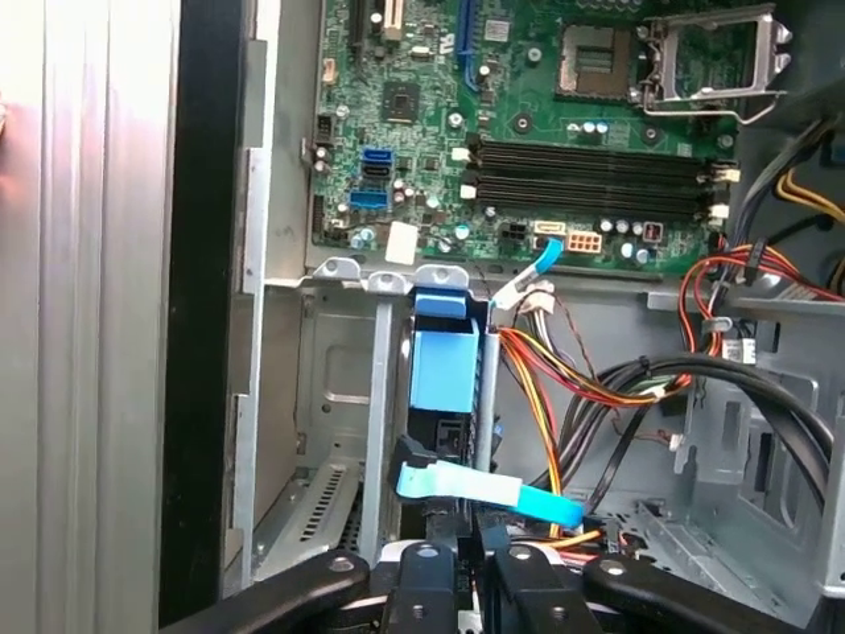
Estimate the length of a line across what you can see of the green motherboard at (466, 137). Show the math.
Actual span ≈ 24.4 cm
Edges: (314, 137), (733, 137)
Span in pixels = 733 - 314 = 419 px
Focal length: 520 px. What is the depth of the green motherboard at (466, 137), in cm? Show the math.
Distance from the camera = focal length · actual span / span in pixels = 520 · 24.4 / 419 = 30.3 cm
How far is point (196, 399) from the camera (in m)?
0.160
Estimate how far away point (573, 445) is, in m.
0.270
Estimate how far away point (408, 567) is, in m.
0.109
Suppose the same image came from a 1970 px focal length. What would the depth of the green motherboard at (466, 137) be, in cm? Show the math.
Distance from the camera = focal length · actual span / span in pixels = 1970 · 24.4 / 419 = 114.7 cm
